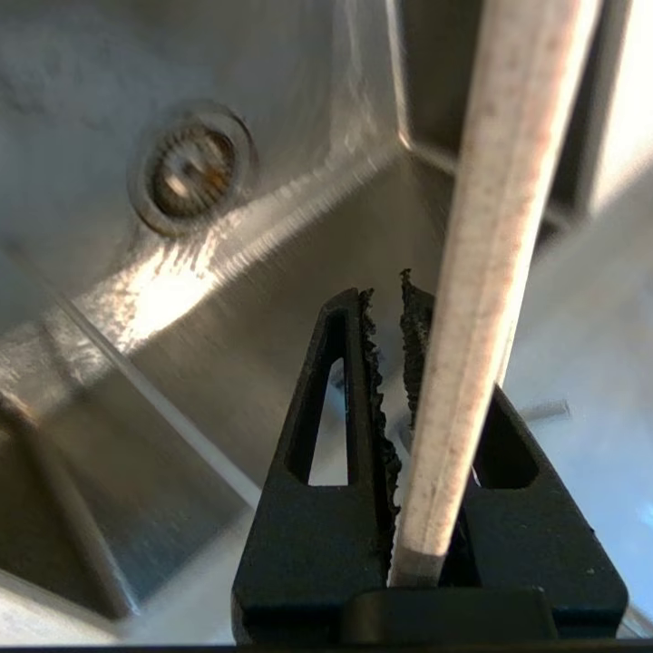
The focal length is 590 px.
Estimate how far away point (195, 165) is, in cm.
48.6
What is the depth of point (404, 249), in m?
0.555
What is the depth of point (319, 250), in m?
0.567
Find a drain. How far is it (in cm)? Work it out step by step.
Pixel: (186, 184)
Endpoints: (142, 219), (243, 126)
Size in pixels = √((243 - 142)² + (219 - 126)²) = 137 px
Actual size ≈ 11.6 cm
Depth = focal length × actual size / size in pixels = 590 × 11.6 / 137 = 50.0 cm
